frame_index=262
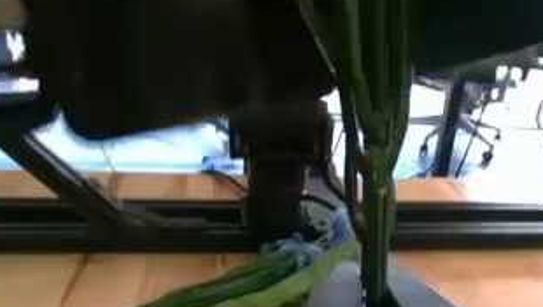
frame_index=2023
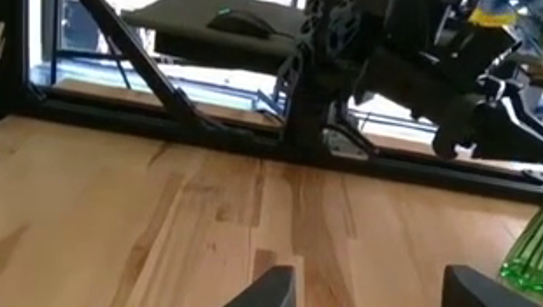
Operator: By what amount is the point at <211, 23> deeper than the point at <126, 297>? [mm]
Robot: 689
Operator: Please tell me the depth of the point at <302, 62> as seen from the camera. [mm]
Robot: 685
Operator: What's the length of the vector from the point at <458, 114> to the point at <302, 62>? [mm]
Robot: 260
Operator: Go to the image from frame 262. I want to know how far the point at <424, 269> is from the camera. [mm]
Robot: 510
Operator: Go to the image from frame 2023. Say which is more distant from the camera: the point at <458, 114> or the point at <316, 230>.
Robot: point at <316, 230>
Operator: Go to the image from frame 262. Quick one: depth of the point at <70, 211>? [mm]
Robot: 533
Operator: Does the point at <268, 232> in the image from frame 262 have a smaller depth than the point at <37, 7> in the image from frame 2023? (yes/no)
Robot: Yes.
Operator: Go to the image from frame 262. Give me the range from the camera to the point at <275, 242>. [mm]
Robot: 506
